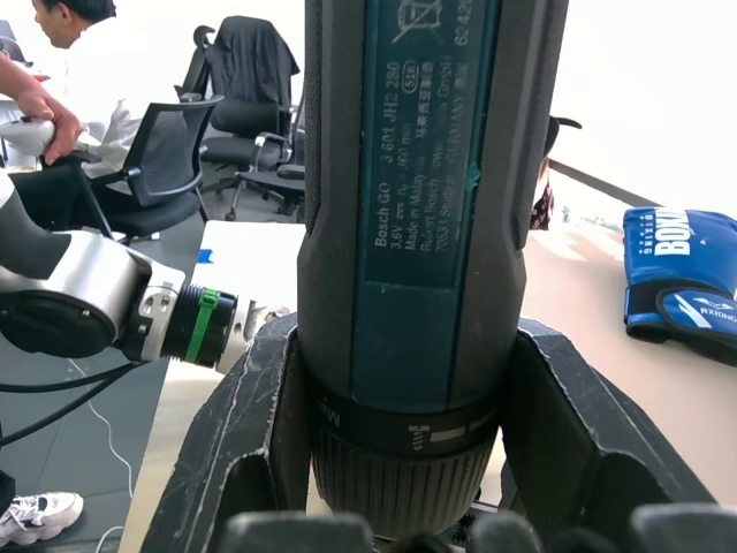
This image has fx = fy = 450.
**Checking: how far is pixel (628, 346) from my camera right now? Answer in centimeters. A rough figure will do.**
About 52 centimeters.

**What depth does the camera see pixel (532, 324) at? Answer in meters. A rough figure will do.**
About 0.08 meters.

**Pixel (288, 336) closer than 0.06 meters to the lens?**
No.

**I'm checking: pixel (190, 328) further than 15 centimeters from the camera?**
Yes.

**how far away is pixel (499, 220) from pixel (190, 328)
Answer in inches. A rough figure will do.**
About 11 inches.

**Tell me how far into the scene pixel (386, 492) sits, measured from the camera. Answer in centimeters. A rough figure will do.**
About 8 centimeters.

